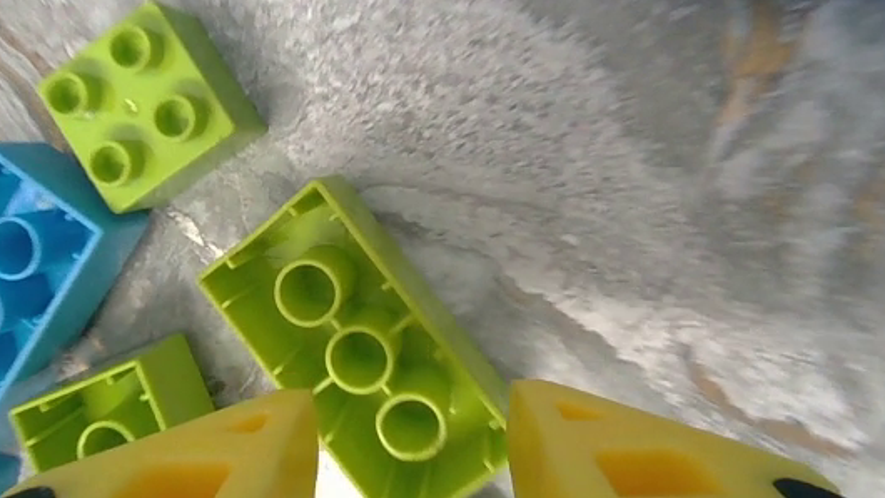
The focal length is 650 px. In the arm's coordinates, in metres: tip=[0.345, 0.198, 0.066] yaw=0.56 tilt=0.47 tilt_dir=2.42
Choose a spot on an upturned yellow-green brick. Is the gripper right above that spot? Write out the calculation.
Upturned yellow-green brick: at (351, 353)
Going straight down, the gripper lands at: (436, 349)
Gap right in the image ≈ -0.017 m
Gap up in the image ≈ 0.000 m
Image right, in the arm's axes = (cos(yaw), sin(yaw)) = (cos(0.56), sin(0.56)) = (0.847, 0.531)
Image up, in the arm's axes = (-sin(yaw), cos(yaw)) = (-0.531, 0.847)
Move = gap right × image right + gap up × image up = -0.017 × (0.847, 0.531) + 0.000 × (-0.531, 0.847) = (-0.014, -0.009) m
Target = tip + move = (0.345, 0.198) + (-0.014, -0.009) = (0.331, 0.189) m
Distance to move = √((-0.014)² + (-0.009)²) = 0.017 m
Lined up (within 0.02 m)? 0.017 < 0.02, so yes
